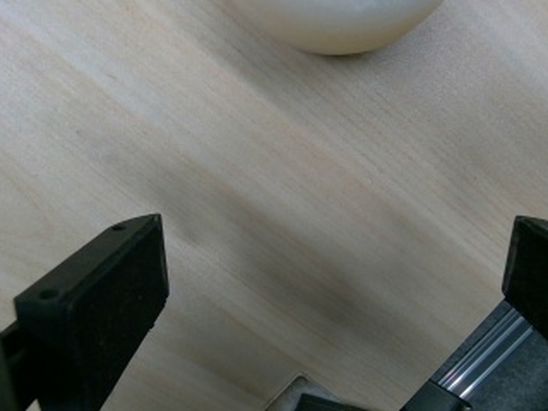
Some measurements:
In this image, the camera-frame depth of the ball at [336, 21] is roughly 75 millimeters.
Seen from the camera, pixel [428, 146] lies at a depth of 116 millimeters.
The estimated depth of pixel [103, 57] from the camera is 111 millimeters.
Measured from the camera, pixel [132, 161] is 119 millimeters away.
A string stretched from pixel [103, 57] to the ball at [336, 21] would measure 72 millimeters.
